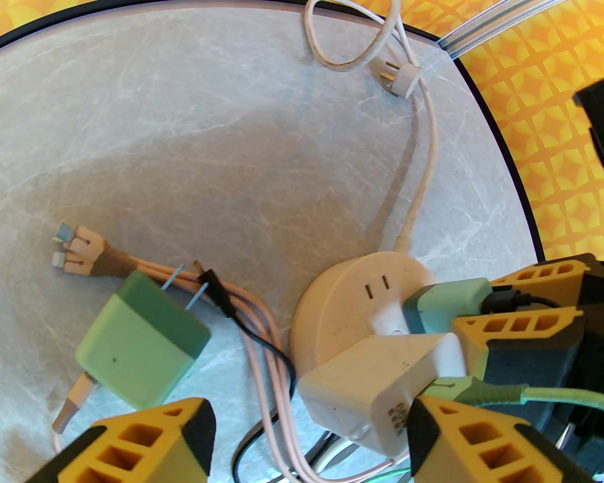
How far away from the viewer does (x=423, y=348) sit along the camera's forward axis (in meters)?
0.107

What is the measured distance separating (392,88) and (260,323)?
227 millimetres

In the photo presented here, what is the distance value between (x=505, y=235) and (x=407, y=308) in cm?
25.7

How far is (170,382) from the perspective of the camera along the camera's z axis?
105 millimetres

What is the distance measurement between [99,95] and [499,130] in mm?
559

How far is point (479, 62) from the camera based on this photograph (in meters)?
0.401

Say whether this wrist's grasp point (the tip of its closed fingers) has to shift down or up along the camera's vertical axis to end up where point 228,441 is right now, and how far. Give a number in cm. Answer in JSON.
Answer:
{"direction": "down", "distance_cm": 4.8}

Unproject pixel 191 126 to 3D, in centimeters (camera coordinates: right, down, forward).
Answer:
(-6.1, -7.0, 15.5)

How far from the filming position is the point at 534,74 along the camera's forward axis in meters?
0.330

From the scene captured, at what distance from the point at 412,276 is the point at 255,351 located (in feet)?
0.312

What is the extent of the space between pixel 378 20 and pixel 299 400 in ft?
1.253

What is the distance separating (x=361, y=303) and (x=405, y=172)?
0.444 feet

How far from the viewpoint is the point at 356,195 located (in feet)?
0.675

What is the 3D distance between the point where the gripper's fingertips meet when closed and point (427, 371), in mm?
50

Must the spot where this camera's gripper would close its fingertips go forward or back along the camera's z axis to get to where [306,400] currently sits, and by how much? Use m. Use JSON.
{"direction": "forward", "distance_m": 0.037}

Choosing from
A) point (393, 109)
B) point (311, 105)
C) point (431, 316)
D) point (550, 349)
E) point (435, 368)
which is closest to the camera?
point (550, 349)

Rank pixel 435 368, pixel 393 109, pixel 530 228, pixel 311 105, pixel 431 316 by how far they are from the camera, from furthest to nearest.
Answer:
pixel 530 228, pixel 393 109, pixel 311 105, pixel 431 316, pixel 435 368

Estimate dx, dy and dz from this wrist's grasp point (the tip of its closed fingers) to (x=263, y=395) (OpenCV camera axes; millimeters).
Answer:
(-14, 25, 54)

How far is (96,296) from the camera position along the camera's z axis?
4.62 inches

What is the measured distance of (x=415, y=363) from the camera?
3.90 inches

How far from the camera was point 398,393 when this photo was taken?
9.4cm

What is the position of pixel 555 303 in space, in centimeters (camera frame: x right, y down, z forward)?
(11.4, 2.2, 10.5)

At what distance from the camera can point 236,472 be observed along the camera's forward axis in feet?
0.426

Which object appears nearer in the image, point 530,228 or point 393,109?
point 393,109

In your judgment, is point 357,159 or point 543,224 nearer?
point 357,159

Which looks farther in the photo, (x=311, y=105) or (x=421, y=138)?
(x=421, y=138)

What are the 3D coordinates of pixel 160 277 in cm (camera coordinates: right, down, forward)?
(-6.2, 1.0, 12.9)
